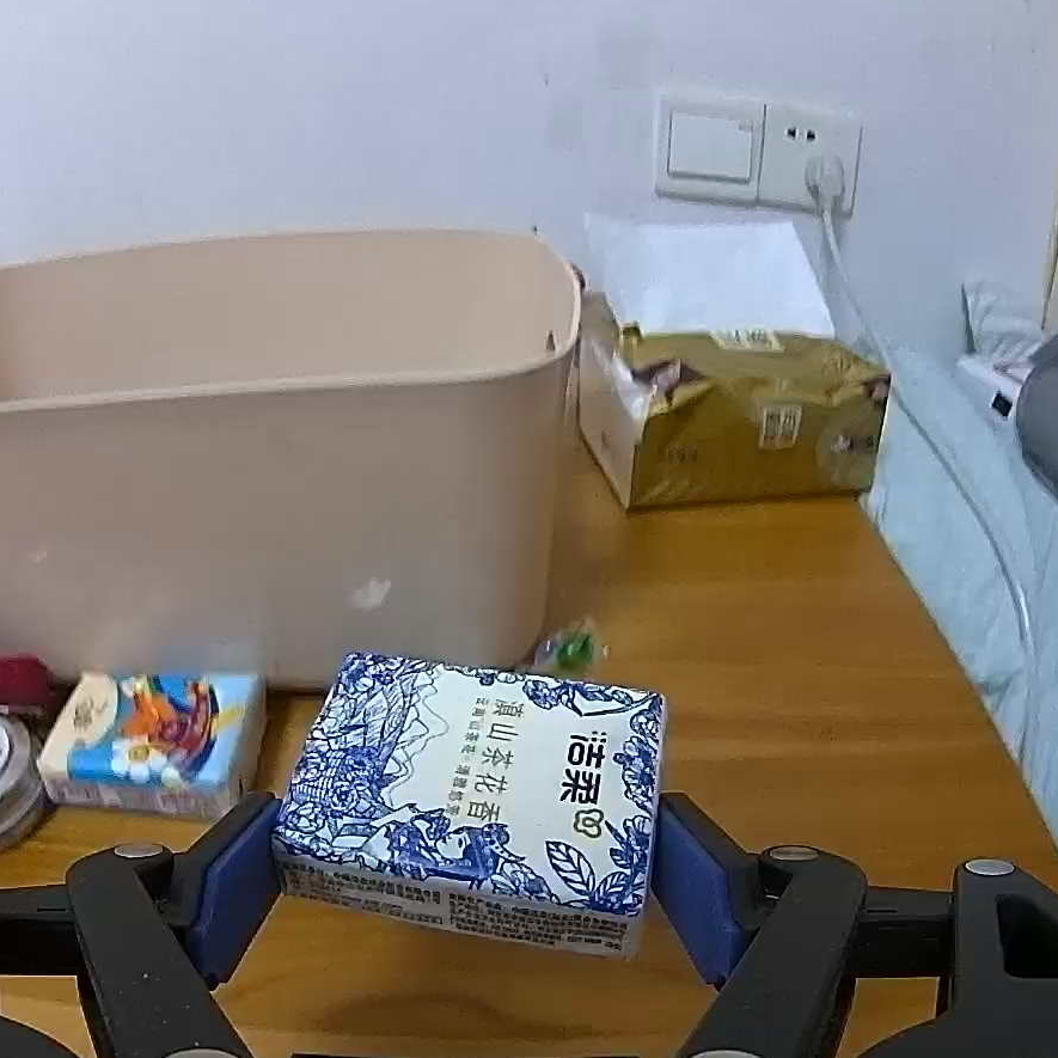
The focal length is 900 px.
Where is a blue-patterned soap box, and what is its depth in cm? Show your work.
Pixel: (472, 803)
Endpoints: (293, 772), (656, 829)
Size in the image = √((656 - 293)² + (829 - 772)²) = 367 px
Real size ≈ 5.5 cm
Distance from the camera = focal length × real size / size in the image = 900 × 5.5 / 367 = 13.5 cm
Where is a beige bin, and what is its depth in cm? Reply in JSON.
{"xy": [191, 496], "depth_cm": 23.9}
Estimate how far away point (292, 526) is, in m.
0.247
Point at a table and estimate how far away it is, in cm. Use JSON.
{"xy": [777, 723], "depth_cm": 28.7}
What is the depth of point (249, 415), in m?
0.223
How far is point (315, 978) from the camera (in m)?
0.212
